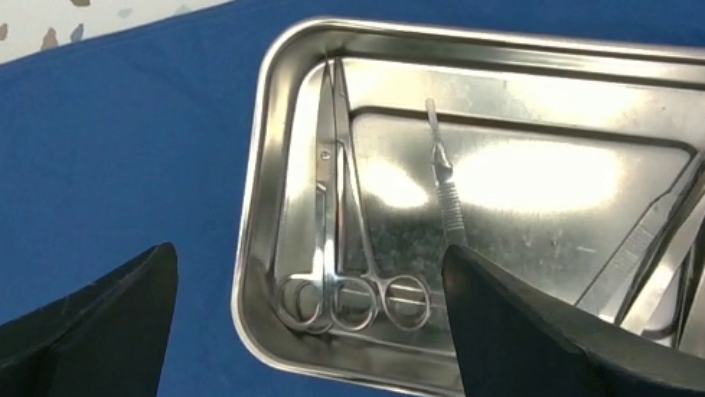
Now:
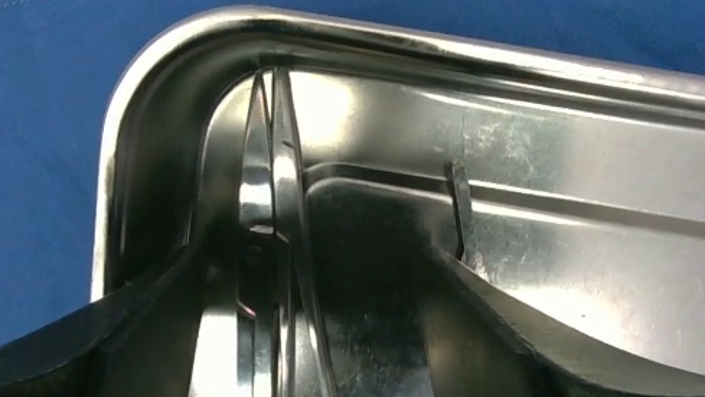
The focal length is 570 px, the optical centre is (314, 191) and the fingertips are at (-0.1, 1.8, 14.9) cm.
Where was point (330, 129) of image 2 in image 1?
[365, 88]
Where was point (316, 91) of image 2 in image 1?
[357, 68]
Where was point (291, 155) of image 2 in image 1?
[344, 101]
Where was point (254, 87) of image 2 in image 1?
[325, 67]
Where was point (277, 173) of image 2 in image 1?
[337, 111]
